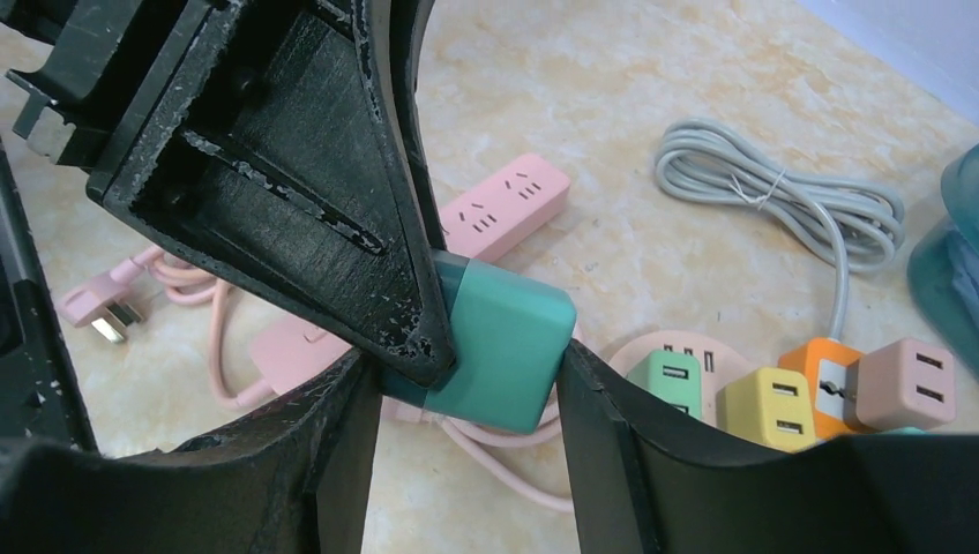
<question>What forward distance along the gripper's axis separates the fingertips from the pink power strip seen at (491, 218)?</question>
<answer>0.160 m</answer>
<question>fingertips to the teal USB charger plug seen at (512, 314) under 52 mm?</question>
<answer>yes</answer>
